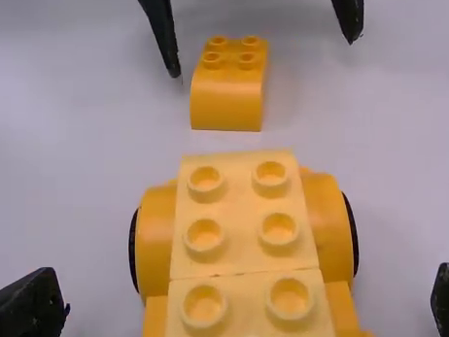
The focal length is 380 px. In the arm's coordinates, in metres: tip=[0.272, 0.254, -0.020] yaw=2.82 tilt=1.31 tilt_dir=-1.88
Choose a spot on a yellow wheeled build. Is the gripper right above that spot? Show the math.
Yellow wheeled build: pixel (245, 244)
Going straight down, the gripper lands at: (247, 286)
Gap right in the image ≈ 0.000 m
Gap up in the image ≈ -0.001 m
Image right, in the arm's axes = (cos(yaw), sin(yaw)) = (cos(2.82), sin(2.82)) = (-0.949, 0.316)
Image up, in the arm's axes = (-sin(yaw), cos(yaw)) = (-0.316, -0.949)
Move = gap right × image right + gap up × image up = 0.000 × (-0.949, 0.316) + (-0.001) × (-0.316, -0.949) = (0.000, 0.001) m
Target = tip + move = (0.272, 0.254) + (0.000, 0.001) = (0.272, 0.255) m
Distance to move = √(0.000² + 0.001²) = 0.001 m
Lined up (within 0.02 m)? 0.001 < 0.02, so yes
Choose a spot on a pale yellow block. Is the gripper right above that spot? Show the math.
Pale yellow block: pixel (261, 322)
Going straight down, the gripper lands at: (247, 286)
Gap right in the image ≈ 0.003 m
Gap up in the image ≈ -0.017 m
Image right, in the arm's axes = (cos(yaw), sin(yaw)) = (cos(2.82), sin(2.82)) = (-0.949, 0.316)
Image up, in the arm's axes = (-sin(yaw), cos(yaw)) = (-0.316, -0.949)
Move = gap right × image right + gap up × image up = 0.003 × (-0.949, 0.316) + (-0.017) × (-0.316, -0.949) = (0.003, 0.017) m
Target = tip + move = (0.272, 0.254) + (0.003, 0.017) = (0.275, 0.271) m
Distance to move = √(0.003² + 0.017²) = 0.017 m
Lined up (within 0.02 m)? 0.017 < 0.02, so yes
